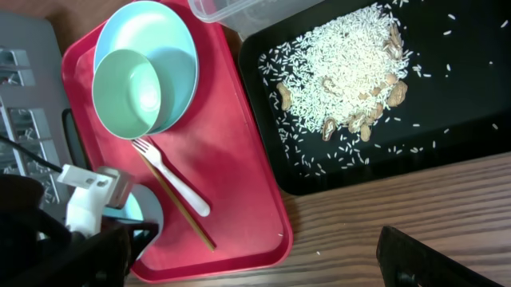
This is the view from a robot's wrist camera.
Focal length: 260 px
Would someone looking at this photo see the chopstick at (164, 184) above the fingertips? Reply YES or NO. YES.
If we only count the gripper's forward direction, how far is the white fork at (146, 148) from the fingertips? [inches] 11.2 in.
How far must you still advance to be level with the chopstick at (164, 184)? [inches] 10.3 in.
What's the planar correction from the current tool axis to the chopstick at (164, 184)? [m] Left 0.138 m, down 0.151 m.
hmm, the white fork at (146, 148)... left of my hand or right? Left.
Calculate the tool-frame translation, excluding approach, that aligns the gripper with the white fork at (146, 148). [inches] Left 6.5 in, down 4.0 in.
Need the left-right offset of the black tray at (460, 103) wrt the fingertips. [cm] Right 20.7 cm.
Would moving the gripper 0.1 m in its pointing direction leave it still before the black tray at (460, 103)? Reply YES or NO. YES.
